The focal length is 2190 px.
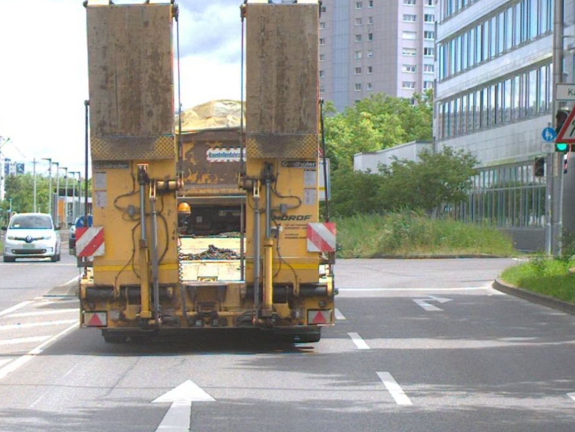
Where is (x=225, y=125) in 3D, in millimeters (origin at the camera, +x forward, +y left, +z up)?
(32170, 913, 1320)

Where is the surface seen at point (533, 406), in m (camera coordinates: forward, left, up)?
(15.83, -1.78, -1.37)

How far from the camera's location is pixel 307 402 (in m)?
16.1

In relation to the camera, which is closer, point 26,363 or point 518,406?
point 518,406

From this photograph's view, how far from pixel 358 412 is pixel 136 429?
1.83 metres

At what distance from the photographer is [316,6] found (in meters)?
21.0

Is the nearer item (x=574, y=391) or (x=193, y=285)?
(x=574, y=391)

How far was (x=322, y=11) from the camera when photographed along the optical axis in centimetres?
2098

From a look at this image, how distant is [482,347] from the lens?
21.6 m

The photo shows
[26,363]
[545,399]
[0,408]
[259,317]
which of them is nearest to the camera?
[0,408]

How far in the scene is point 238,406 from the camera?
15.7m

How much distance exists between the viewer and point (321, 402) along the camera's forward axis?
16108mm

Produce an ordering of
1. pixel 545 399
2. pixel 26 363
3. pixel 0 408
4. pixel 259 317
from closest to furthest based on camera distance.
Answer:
pixel 0 408 → pixel 545 399 → pixel 26 363 → pixel 259 317

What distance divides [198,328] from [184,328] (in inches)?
6.3

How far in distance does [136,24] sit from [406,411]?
257 inches

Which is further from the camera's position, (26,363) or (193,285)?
(193,285)

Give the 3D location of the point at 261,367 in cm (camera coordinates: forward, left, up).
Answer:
(1880, 22, -129)

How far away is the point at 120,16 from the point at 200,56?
88cm

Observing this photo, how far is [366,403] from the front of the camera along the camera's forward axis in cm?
1609

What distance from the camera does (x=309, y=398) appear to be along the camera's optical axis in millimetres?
16326

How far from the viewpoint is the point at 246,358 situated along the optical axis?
66.3 ft

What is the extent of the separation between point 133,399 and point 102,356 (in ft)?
13.6

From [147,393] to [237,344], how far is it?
510 cm
